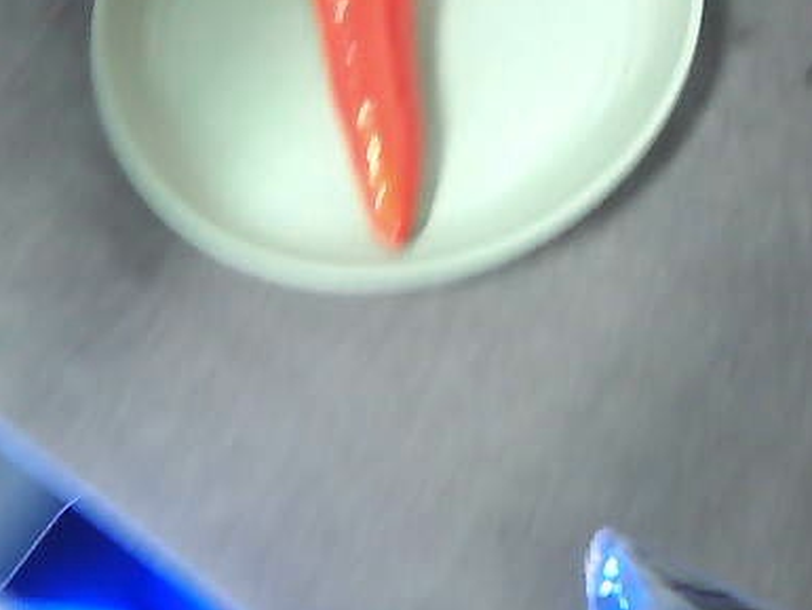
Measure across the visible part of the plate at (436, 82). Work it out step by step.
Actual size ~ 19.0 cm
Endpoints: (93, 82), (682, 82)
Size in the image = 682 - 93 = 589 px
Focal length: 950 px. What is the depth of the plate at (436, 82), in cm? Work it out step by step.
Distance = focal length * actual size / size in the image = 950 * 19.0 / 589 = 30.6 cm
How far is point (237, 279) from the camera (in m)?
0.332
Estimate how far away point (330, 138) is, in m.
0.329
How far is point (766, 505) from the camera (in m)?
0.282
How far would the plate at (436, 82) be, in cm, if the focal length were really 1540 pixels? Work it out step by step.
Distance = focal length * actual size / size in the image = 1540 * 19.0 / 589 = 49.7 cm
